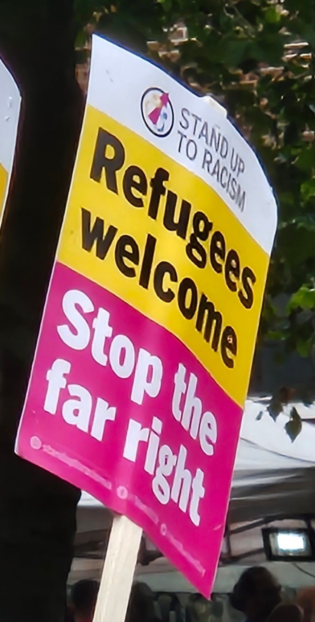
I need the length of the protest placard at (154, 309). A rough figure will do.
Roughly 0.7 metres
